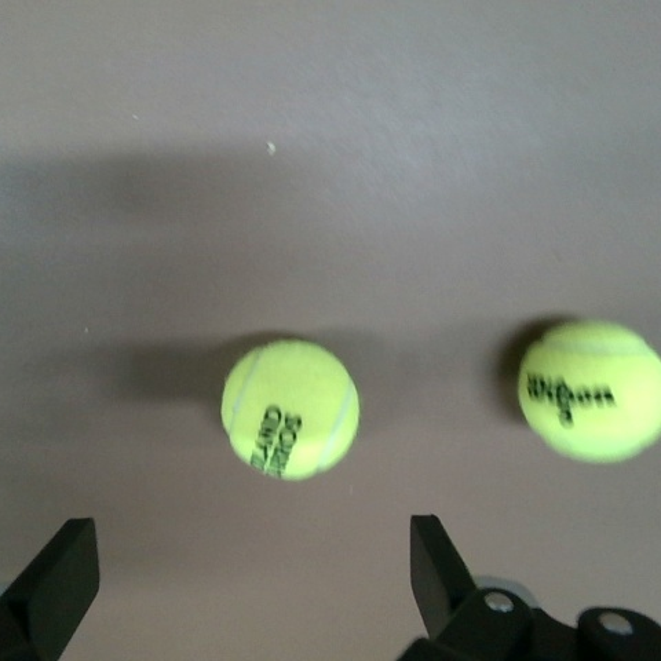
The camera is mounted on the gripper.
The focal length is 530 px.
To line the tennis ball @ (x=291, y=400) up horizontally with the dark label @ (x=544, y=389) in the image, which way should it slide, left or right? Right
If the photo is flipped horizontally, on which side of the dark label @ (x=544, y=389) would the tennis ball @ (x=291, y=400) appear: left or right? Right
